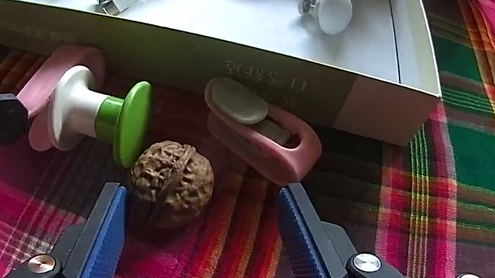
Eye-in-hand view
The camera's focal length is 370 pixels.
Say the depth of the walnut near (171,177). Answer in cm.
roughly 11.8 cm
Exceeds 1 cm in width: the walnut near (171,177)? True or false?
true
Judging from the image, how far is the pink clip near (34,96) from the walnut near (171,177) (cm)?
roughly 6.4 cm
